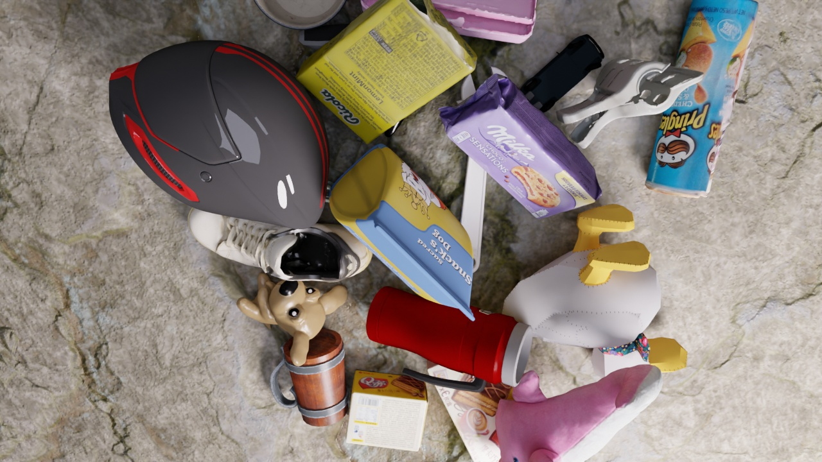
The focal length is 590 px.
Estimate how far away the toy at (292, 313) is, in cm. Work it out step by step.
Endpoints: (343, 285), (291, 363)
Physical span ~ 12.3 cm
Span in the image = sqrt((343 - 291)**2 + (363 - 285)**2) = 94 px
Distance from the camera = focal length * physical span / span in the image = 590 * 12.3 / 94 = 77.2 cm
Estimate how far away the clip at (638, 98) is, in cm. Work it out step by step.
Endpoints: (570, 136), (702, 74)
Physical span ~ 16.9 cm
Span in the image = sqrt((702 - 570)**2 + (136 - 74)**2) = 146 px
Distance from the camera = focal length * physical span / span in the image = 590 * 16.9 / 146 = 68.3 cm
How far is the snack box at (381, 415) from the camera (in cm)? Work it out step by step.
Endpoints: (349, 406), (426, 415)
Physical span ~ 10.9 cm
Span in the image = sqrt((426 - 349)**2 + (415 - 406)**2) = 78 px
Distance from the camera = focal length * physical span / span in the image = 590 * 10.9 / 78 = 82.4 cm
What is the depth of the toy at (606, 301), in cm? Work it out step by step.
Endpoints: (503, 302), (661, 302)
Physical span ~ 20.3 cm
Span in the image = 661 - 503 = 158 px
Distance from the camera = focal length * physical span / span in the image = 590 * 20.3 / 158 = 75.8 cm
